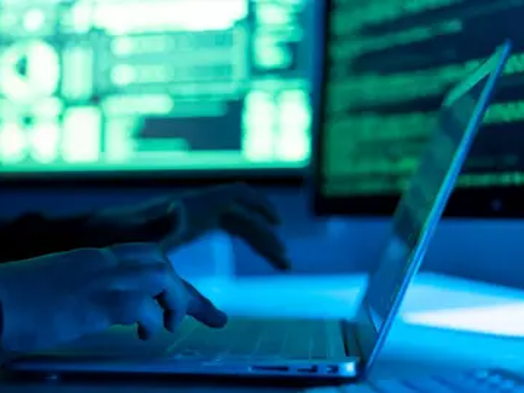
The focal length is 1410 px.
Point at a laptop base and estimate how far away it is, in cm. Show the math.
Position in the image: (179, 368)
Opposite edges: (3, 365), (357, 371)
Size in the image = sqrt((357 - 3)^2 + (371 - 365)^2) = 354 px
True size: about 20.0 cm
Distance from the camera = focal length * true size / size in the image = 1410 * 20.0 / 354 = 79.7 cm
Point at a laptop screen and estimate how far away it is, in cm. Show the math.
Position in the image: (425, 202)
Opposite edges: (363, 354), (507, 44)
Size in the image = sqrt((507 - 363)^2 + (354 - 44)^2) = 342 px
True size: about 21.4 cm
Distance from the camera = focal length * true size / size in the image = 1410 * 21.4 / 342 = 88.2 cm
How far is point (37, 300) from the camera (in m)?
0.797
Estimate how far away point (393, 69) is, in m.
1.293
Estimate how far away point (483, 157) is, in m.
1.085
